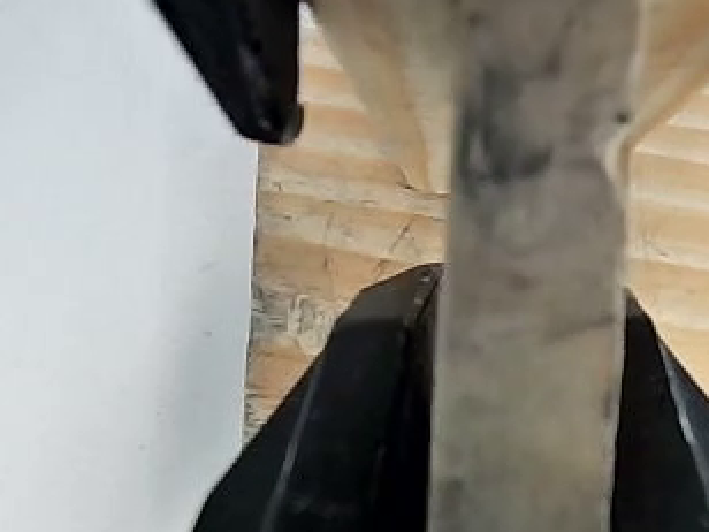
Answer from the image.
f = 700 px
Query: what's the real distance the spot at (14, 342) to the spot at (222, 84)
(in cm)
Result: About 11.7 centimeters.
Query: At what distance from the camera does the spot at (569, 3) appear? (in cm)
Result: About 5.2 centimeters.
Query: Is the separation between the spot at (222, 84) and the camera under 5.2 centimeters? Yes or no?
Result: No.
